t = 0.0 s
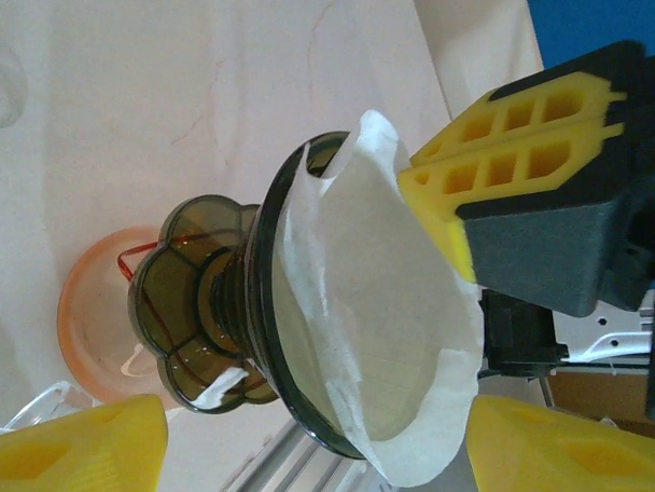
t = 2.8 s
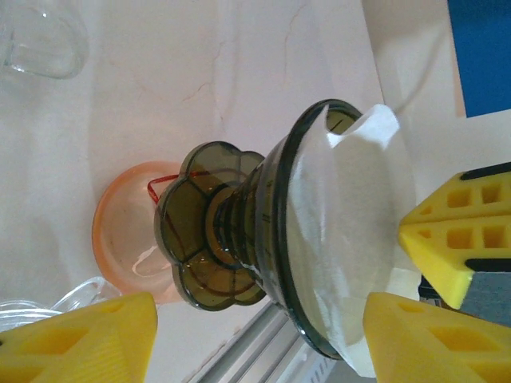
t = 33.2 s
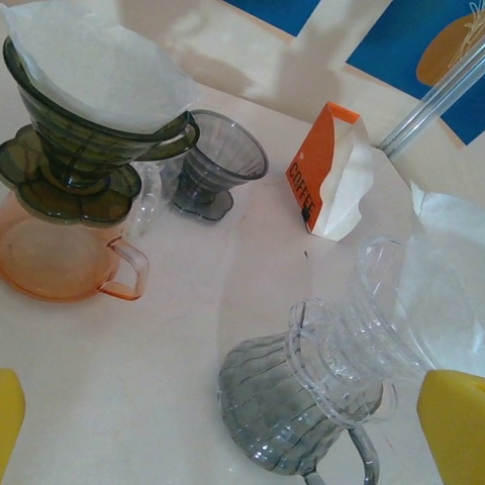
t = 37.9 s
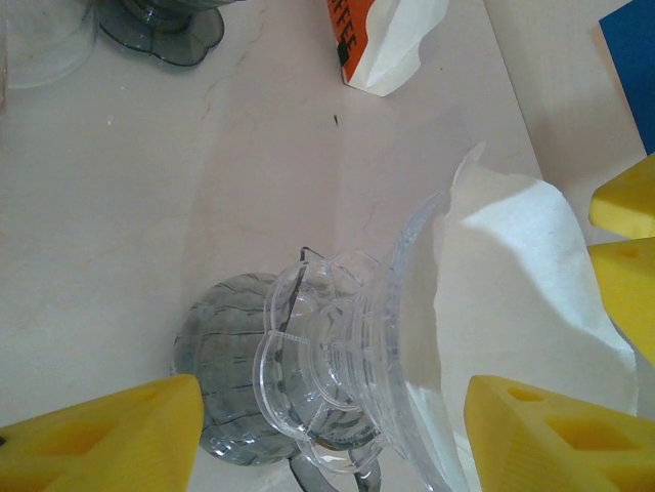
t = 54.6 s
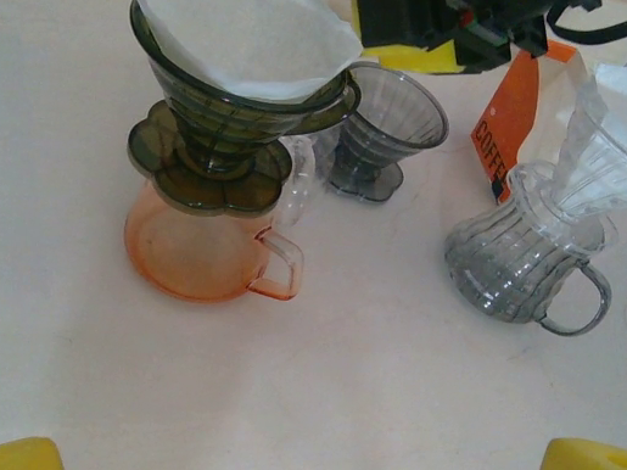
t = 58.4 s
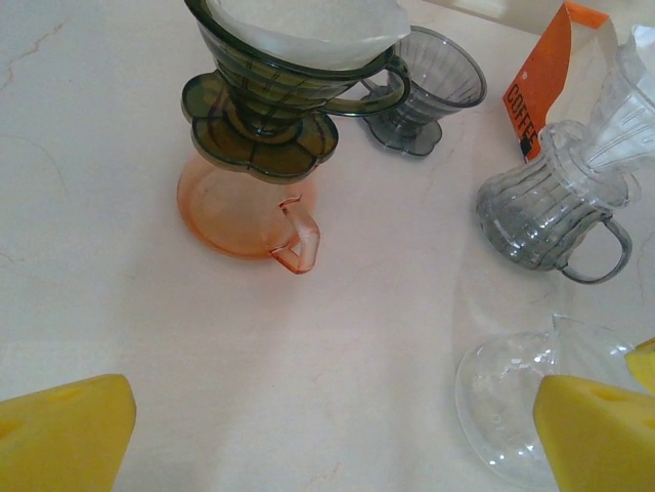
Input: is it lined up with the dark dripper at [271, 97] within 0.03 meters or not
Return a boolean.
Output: False
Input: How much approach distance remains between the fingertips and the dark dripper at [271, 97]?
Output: 0.137 meters.
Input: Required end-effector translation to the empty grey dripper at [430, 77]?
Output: Right 0.100 meters, up 0.049 meters, forward 0.372 meters.
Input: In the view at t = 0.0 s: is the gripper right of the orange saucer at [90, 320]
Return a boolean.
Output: True
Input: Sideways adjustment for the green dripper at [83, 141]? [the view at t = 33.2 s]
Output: Left 0.072 meters.
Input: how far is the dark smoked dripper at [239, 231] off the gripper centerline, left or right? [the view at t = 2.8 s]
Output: Left 0.009 meters.
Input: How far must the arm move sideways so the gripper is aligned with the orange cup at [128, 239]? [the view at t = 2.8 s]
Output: Left 0.094 meters.
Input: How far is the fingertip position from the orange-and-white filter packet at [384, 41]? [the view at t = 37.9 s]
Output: 0.342 meters.
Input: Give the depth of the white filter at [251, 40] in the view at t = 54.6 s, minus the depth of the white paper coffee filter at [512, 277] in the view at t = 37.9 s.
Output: 0.098 meters.
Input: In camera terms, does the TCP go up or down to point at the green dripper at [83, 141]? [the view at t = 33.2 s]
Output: Up.
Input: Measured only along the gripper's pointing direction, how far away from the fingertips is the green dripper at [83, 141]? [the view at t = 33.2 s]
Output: 0.142 meters.
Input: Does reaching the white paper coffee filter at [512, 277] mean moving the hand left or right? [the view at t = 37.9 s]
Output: Right.
